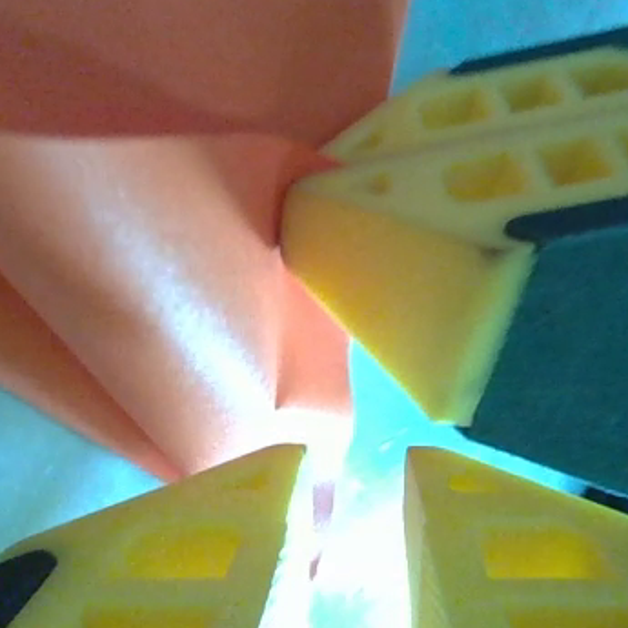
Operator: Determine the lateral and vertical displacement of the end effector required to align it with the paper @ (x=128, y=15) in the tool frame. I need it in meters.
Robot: left by 0.026m / up by 0.057m
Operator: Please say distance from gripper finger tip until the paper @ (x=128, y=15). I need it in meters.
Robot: 0.064m
